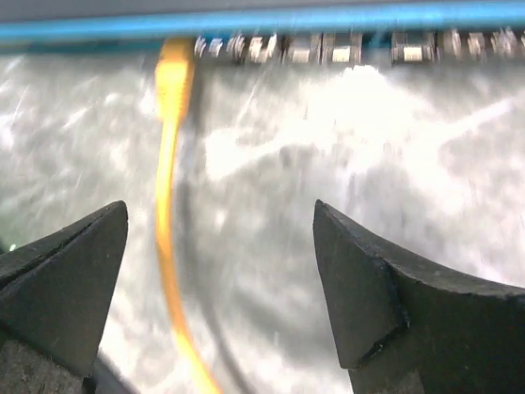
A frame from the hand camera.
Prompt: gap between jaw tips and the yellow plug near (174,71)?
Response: around 2.3in

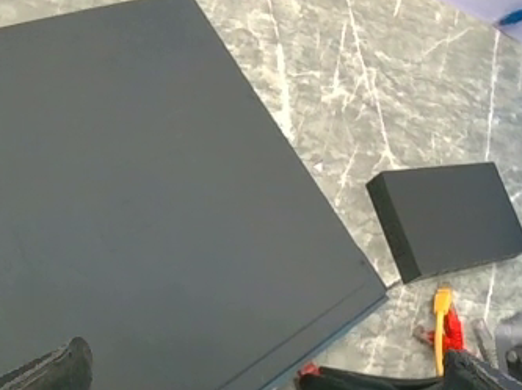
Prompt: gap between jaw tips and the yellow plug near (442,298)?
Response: around 16.5in

